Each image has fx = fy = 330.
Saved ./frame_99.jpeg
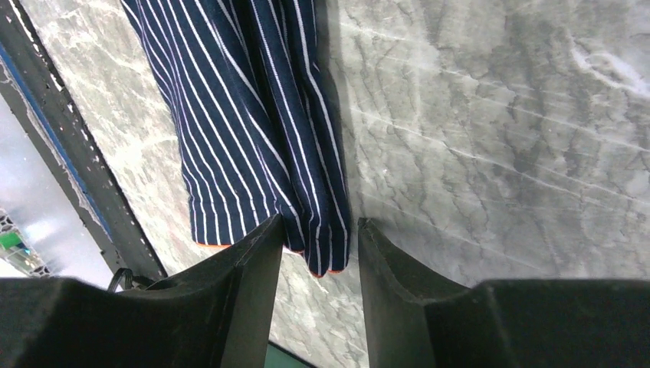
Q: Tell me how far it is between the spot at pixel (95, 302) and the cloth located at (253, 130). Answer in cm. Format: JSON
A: {"estimate_cm": 9.4}
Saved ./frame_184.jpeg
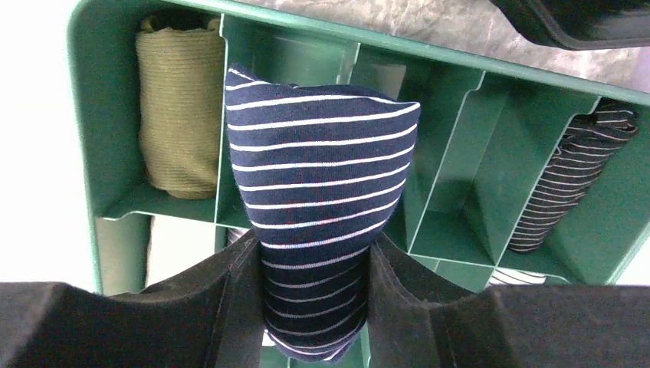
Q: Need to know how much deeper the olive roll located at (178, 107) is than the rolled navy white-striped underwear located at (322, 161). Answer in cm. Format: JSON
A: {"estimate_cm": 8.0}
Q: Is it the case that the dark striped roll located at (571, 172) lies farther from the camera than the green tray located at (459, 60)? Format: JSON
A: {"estimate": true}
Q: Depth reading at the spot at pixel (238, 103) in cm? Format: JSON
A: {"estimate_cm": 9.4}
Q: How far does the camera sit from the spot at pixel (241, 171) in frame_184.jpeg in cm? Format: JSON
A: {"estimate_cm": 10.0}
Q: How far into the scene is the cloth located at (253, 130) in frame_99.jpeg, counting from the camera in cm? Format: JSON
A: {"estimate_cm": 12.6}
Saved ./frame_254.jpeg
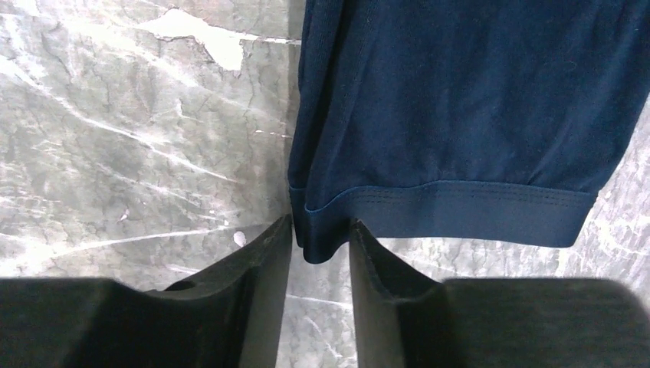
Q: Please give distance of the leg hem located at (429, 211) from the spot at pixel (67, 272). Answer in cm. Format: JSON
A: {"estimate_cm": 16.3}
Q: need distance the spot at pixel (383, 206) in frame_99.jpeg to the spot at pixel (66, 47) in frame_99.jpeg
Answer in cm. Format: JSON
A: {"estimate_cm": 23.0}
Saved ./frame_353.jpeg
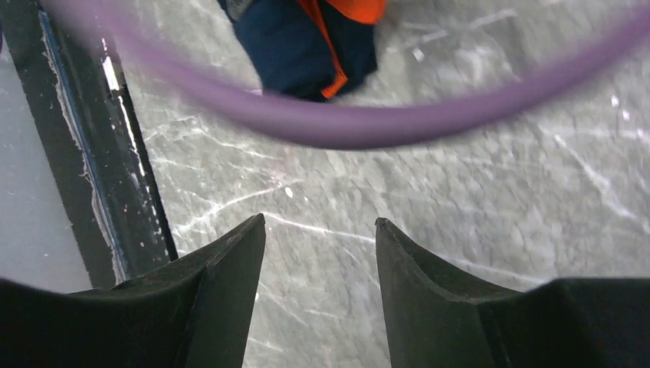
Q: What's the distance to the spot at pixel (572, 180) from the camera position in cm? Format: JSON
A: {"estimate_cm": 21.4}
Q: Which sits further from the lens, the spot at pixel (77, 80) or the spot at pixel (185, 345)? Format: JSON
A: {"estimate": "spot at pixel (77, 80)"}
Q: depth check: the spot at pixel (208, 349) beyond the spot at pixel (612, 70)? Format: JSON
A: {"estimate": false}
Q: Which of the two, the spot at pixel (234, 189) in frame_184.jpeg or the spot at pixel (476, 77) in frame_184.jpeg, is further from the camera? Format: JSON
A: {"estimate": "spot at pixel (234, 189) in frame_184.jpeg"}
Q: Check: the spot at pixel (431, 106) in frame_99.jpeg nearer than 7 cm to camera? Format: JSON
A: {"estimate": false}
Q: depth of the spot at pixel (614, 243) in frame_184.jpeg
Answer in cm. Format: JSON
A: {"estimate_cm": 19.8}
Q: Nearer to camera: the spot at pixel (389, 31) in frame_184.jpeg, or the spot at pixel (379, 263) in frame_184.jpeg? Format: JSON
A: {"estimate": "spot at pixel (379, 263) in frame_184.jpeg"}
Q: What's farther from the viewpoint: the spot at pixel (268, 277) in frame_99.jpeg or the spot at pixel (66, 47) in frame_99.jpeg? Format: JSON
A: {"estimate": "spot at pixel (66, 47) in frame_99.jpeg"}
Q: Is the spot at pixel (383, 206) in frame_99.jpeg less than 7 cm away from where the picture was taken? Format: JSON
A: {"estimate": false}
